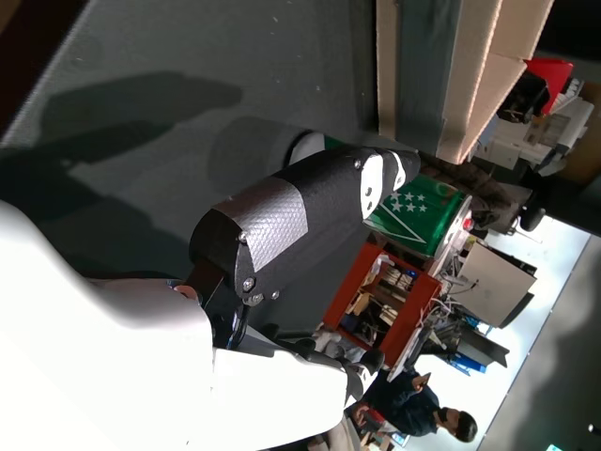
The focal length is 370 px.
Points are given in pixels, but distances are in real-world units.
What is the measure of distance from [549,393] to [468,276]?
3.95 meters

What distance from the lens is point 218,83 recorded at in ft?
0.64

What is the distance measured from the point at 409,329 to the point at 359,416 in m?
0.93

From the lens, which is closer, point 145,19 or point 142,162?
point 145,19

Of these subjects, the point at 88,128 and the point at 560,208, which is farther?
the point at 560,208

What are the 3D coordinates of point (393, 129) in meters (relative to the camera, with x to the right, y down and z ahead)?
(0.094, -0.102, 0.383)

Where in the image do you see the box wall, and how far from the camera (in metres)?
(454,75), 0.290 metres

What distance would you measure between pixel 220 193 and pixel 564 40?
12.328 feet

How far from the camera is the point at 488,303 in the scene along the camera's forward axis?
201.2 centimetres

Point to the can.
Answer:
(418, 208)

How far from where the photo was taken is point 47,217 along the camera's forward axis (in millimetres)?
151

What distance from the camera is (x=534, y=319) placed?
15.814 ft

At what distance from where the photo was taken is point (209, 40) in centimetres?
17.8

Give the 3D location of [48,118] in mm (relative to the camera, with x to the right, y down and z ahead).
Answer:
(-95, -40, 136)

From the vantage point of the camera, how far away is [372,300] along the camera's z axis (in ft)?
5.97

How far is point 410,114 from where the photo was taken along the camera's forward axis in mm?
351

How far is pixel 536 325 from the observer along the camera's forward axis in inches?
189.21

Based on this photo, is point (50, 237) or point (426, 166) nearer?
point (50, 237)

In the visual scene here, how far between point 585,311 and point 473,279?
3.75 metres
